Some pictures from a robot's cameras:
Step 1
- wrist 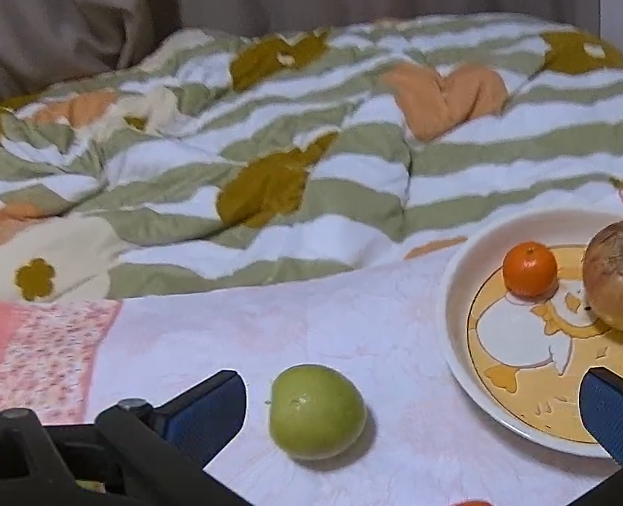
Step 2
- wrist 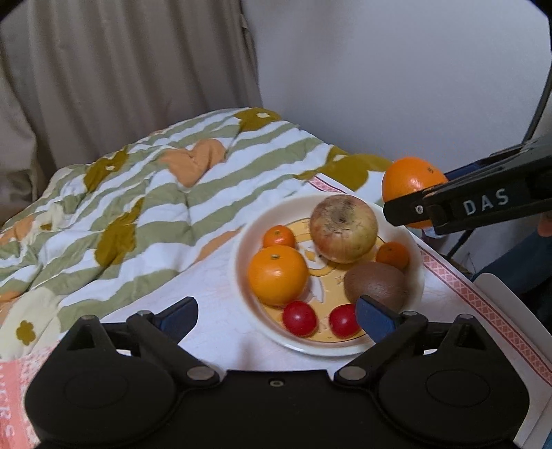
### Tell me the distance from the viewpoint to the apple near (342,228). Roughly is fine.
0.24 metres

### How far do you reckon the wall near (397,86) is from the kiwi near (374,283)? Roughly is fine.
0.70 metres

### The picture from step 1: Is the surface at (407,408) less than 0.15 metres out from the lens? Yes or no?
No

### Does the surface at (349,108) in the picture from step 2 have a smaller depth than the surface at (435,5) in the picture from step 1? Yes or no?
Yes

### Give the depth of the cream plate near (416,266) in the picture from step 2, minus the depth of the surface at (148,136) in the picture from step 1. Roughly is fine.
-0.70 metres

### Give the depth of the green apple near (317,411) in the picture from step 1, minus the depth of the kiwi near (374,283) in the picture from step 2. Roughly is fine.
0.06 metres

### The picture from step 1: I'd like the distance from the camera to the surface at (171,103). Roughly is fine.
1.05 metres

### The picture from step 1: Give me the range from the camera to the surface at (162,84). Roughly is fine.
1.10 metres

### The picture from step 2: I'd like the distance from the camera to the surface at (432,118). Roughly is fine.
0.58 metres

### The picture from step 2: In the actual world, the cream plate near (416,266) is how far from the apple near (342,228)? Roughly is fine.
0.09 metres

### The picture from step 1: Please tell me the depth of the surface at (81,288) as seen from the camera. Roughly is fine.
0.74 metres

